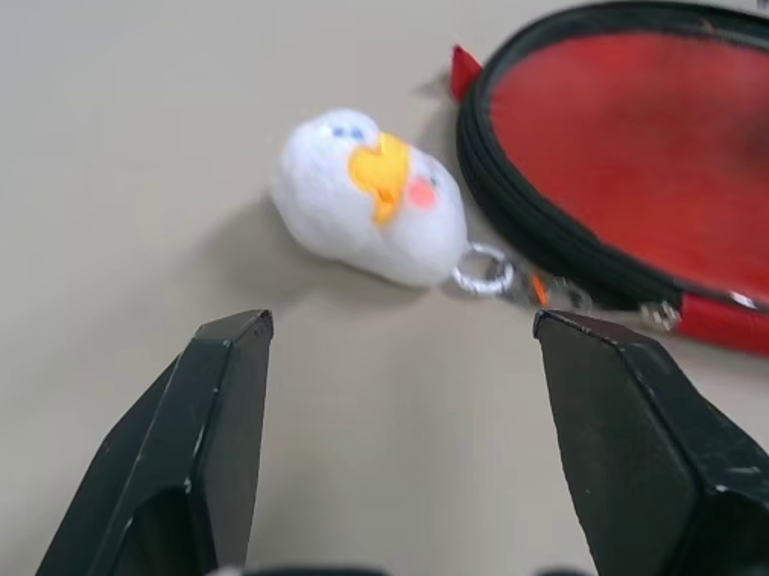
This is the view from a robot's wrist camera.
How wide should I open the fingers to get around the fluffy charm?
4.1cm.
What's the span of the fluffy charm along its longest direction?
6.4cm.
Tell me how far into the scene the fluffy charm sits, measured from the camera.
17.4cm.
